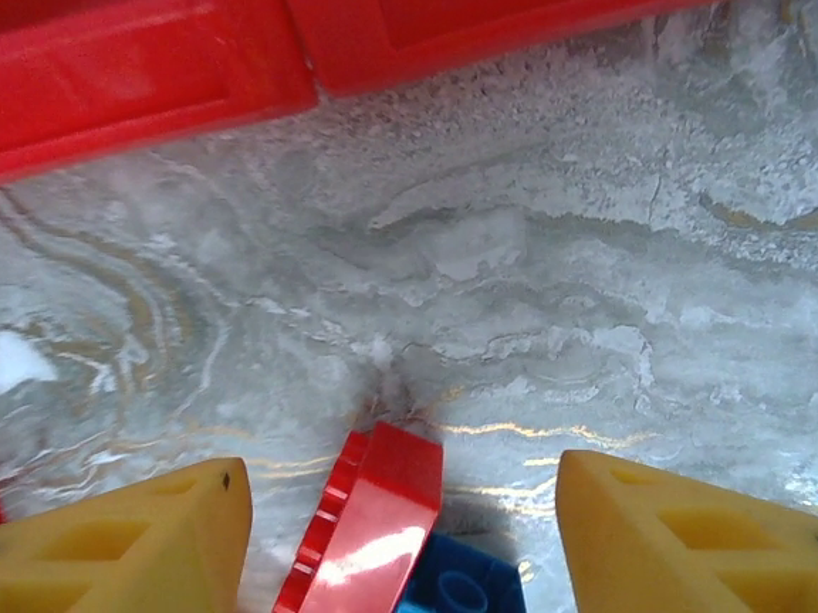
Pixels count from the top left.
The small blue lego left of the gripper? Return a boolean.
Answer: false
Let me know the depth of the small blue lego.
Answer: I'd say 131 mm.
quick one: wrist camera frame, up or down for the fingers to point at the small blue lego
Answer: Should be down.
